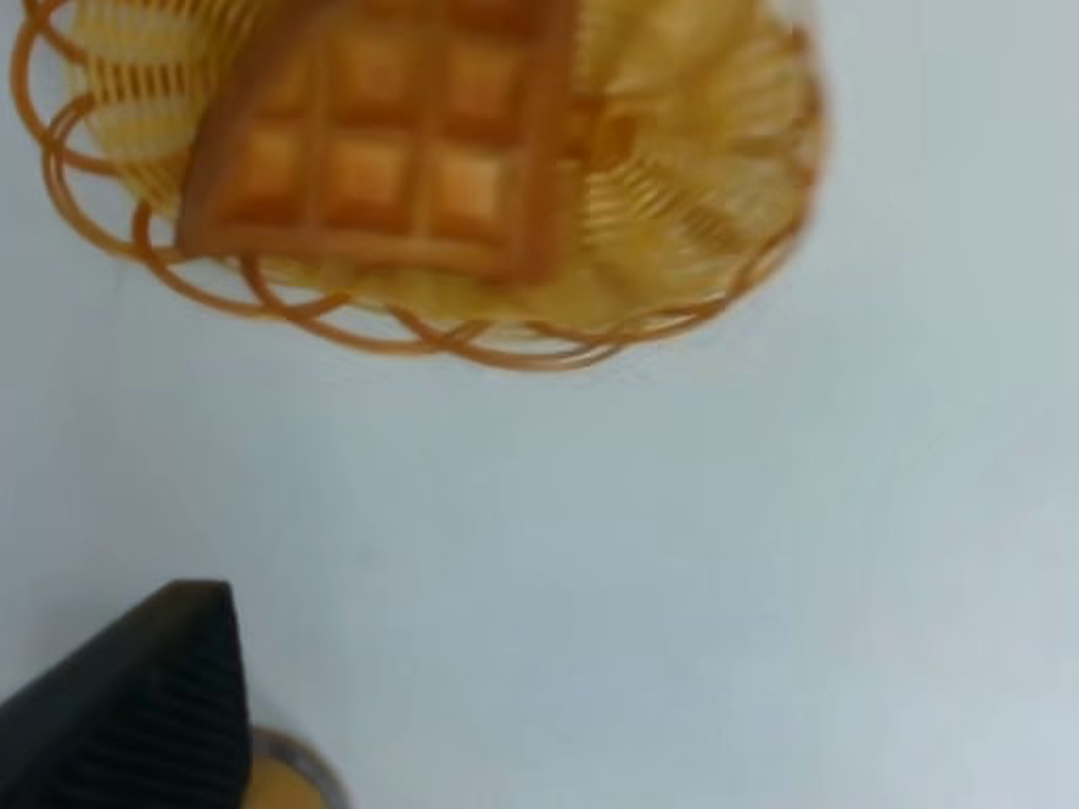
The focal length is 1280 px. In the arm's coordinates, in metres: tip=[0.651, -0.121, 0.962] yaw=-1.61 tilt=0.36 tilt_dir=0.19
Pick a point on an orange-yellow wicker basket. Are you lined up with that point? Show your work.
Orange-yellow wicker basket: at (681, 165)
Going straight down, the gripper lands at: (710, 432)
Offset right in the image ≈ -0.008 m
Offset up in the image ≈ 0.068 m
Image right, in the arm's axes = (cos(yaw), sin(yaw)) = (cos(-1.61), sin(-1.61)) = (-0.039, -0.999)
Image up, in the arm's axes = (-sin(yaw), cos(yaw)) = (0.999, -0.039)
Move = offset right * image right + offset up * image up = -0.008 * (-0.039, -0.999) + 0.068 * (0.999, -0.039) = (0.068, 0.005) m
Goal = tip + move = (0.651, -0.121) + (0.068, 0.005) = (0.719, -0.116) m
Distance to move = sqrt(0.068^2 + 0.005^2) = 0.068 m
Lined up (within 0.02 m)? 0.068 >= 0.02, so no
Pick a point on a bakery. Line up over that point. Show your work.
Bakery: at (403, 97)
Going straight down, the gripper lands at: (710, 432)
Offset right in the image ≈ -0.065 m
Offset up in the image ≈ 0.077 m
Image right, in the arm's axes = (cos(yaw), sin(yaw)) = (cos(-1.61), sin(-1.61)) = (-0.039, -0.999)
Image up, in the arm's axes = (-sin(yaw), cos(yaw)) = (0.999, -0.039)
Move = offset right * image right + offset up * image up = -0.065 * (-0.039, -0.999) + 0.077 * (0.999, -0.039) = (0.079, 0.062) m
Goal = tip + move = (0.651, -0.121) + (0.079, 0.062) = (0.730, -0.059) m
Distance to move = sqrt(0.079^2 + 0.062^2) = 0.100 m
Already lined up (within 0.02 m)? 0.100 >= 0.02, so no
